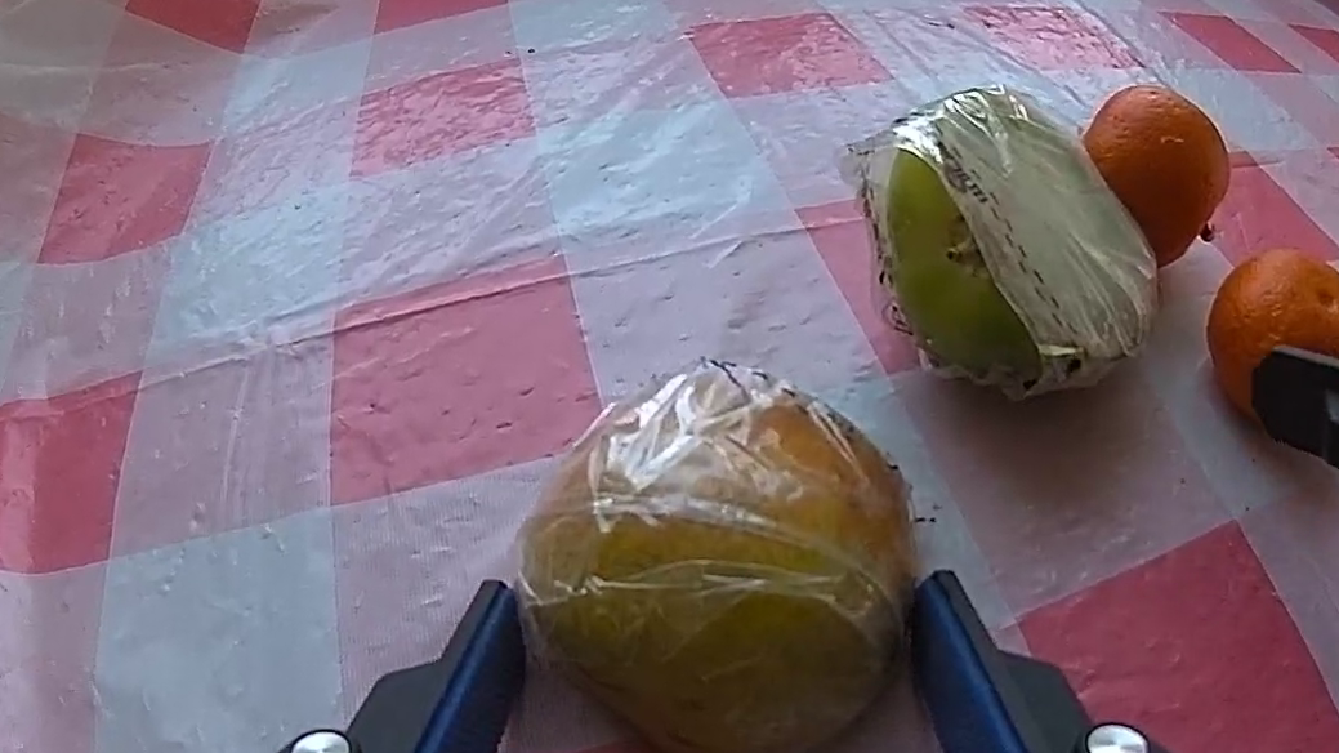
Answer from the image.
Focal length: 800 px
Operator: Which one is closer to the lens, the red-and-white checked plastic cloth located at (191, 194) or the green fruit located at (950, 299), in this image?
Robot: green fruit
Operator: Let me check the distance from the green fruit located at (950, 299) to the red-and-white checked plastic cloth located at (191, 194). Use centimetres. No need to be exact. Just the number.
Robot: 23
